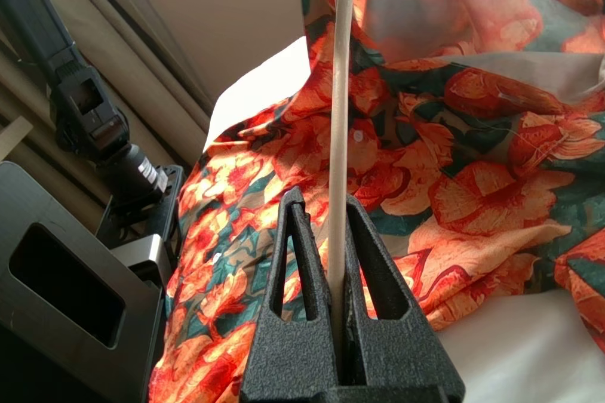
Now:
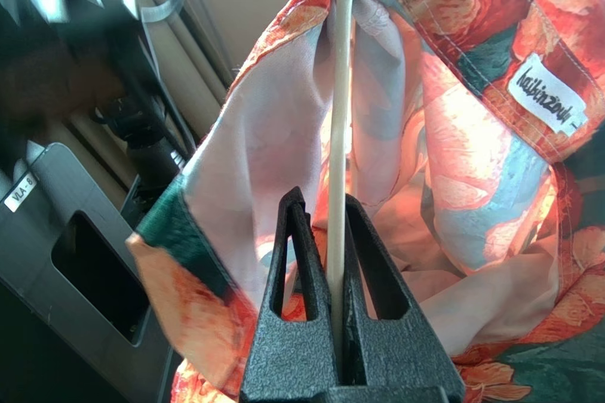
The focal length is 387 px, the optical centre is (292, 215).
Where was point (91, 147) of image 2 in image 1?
[76, 180]
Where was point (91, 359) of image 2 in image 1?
[62, 362]
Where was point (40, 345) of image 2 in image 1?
[9, 352]
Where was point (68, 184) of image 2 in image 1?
[21, 198]
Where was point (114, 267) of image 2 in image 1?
[82, 275]
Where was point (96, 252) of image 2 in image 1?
[61, 263]
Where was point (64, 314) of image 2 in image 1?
[29, 320]
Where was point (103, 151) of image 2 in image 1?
[89, 183]
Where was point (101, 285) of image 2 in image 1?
[71, 294]
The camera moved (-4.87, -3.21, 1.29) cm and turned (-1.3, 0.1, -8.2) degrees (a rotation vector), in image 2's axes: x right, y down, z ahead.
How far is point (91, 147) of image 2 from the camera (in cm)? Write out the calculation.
Same point in image 1: (76, 180)
Lens distortion: small
Without the rotation = (76, 180) rotated by (1.3, -0.1, 8.2) degrees = (82, 140)
Shift in x = 82 - 91 = -9 px, too small to triangulate
Estimated depth ≈ 182.3 cm
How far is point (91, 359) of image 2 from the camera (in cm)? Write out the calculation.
Same point in image 1: (62, 362)
Lens distortion: small
Without the rotation = (62, 362) rotated by (1.3, -0.1, 8.2) degrees = (45, 318)
Shift in x = 45 - 91 = -46 px
Pixels from centre = 45 - 292 = -247 px
Depth = (focal length * move right - pixels from centre * move ahead) / shift = (387 * (-4.87) - (-247) * 1.29) / (-46) = (-1884.69 - (-318.63)) / (-46) = -1566.06 / (-46) = 34.0 cm
